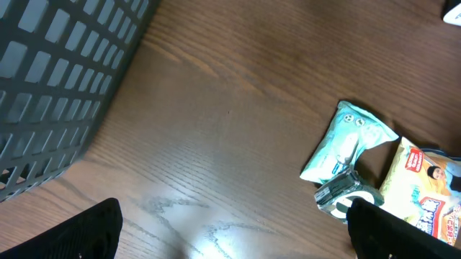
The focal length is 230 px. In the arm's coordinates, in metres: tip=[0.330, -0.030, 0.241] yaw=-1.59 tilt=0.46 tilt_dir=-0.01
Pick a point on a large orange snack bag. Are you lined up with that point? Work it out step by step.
Large orange snack bag: pixel (420, 190)
Going straight down, the gripper lands at: (231, 153)
Gap right in the picture ≈ 0.246 m
Gap up in the picture ≈ -0.040 m
Picture right, in the arm's axes = (cos(yaw), sin(yaw)) = (cos(-1.59), sin(-1.59)) = (-0.019, -1.000)
Picture up, in the arm's axes = (-sin(yaw), cos(yaw)) = (1.000, -0.019)
Move = gap right * picture right + gap up * picture up = 0.246 * (-0.019, -1.000) + (-0.040) * (1.000, -0.019) = (-0.045, -0.245) m
New position = tip + move = (0.330, -0.030) + (-0.045, -0.245) = (0.285, -0.275) m
Distance to move = sqrt((-0.045)^2 + (-0.245)^2) = 0.249 m
Lined up (within 0.02 m)? 0.249 >= 0.02, so no
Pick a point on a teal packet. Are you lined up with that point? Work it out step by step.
Teal packet: pixel (357, 132)
Going straight down, the gripper lands at: (231, 153)
Gap right in the picture ≈ 0.168 m
Gap up in the picture ≈ 0.033 m
Picture right, in the arm's axes = (cos(yaw), sin(yaw)) = (cos(-1.59), sin(-1.59)) = (-0.019, -1.000)
Picture up, in the arm's axes = (-sin(yaw), cos(yaw)) = (1.000, -0.019)
Move = gap right * picture right + gap up * picture up = 0.168 * (-0.019, -1.000) + 0.033 * (1.000, -0.019) = (0.030, -0.169) m
New position = tip + move = (0.330, -0.030) + (0.030, -0.169) = (0.360, -0.199) m
Distance to move = sqrt(0.030^2 + (-0.169)^2) = 0.172 m
Lined up (within 0.02 m)? 0.172 >= 0.02, so no
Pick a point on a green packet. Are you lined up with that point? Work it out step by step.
Green packet: pixel (346, 188)
Going straight down, the gripper lands at: (231, 153)
Gap right in the picture ≈ 0.146 m
Gap up in the picture ≈ -0.036 m
Picture right, in the arm's axes = (cos(yaw), sin(yaw)) = (cos(-1.59), sin(-1.59)) = (-0.019, -1.000)
Picture up, in the arm's axes = (-sin(yaw), cos(yaw)) = (1.000, -0.019)
Move = gap right * picture right + gap up * picture up = 0.146 * (-0.019, -1.000) + (-0.036) * (1.000, -0.019) = (-0.039, -0.145) m
New position = tip + move = (0.330, -0.030) + (-0.039, -0.145) = (0.291, -0.175) m
Distance to move = sqrt((-0.039)^2 + (-0.145)^2) = 0.150 m
Lined up (within 0.02 m)? 0.150 >= 0.02, so no
